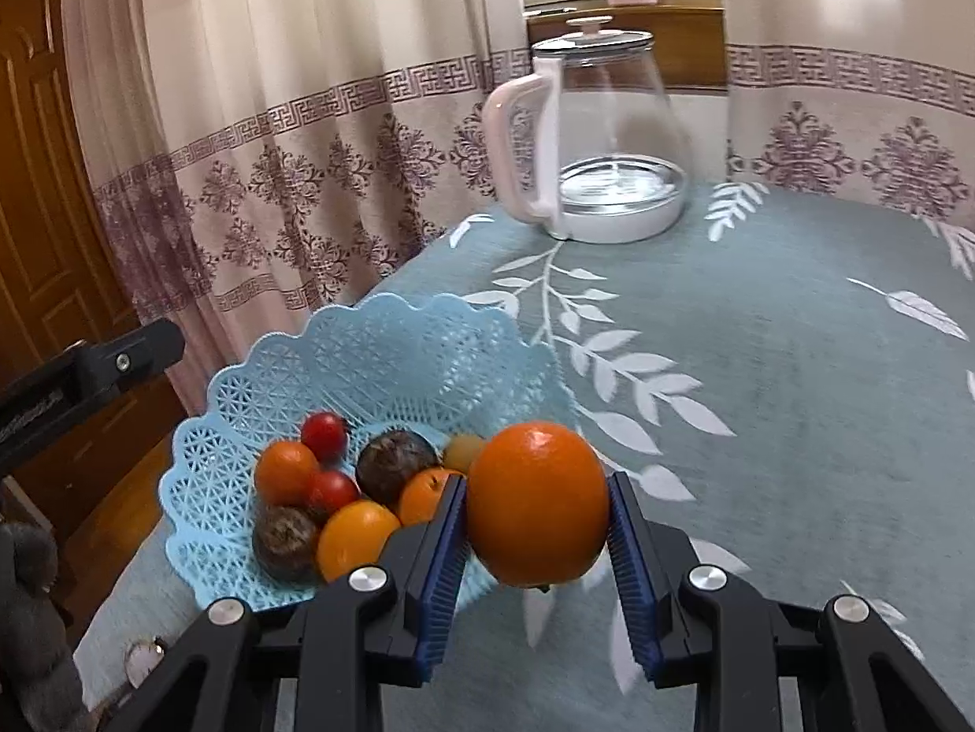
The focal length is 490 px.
Query: How wide is the orange at (537, 503) from the gripper's point of view? Round it.
Result: 3 cm
Query: camera to the orange at (537, 503) distance pls
1. 6 cm 2. 2 cm 3. 10 cm 4. 4 cm
Result: 3
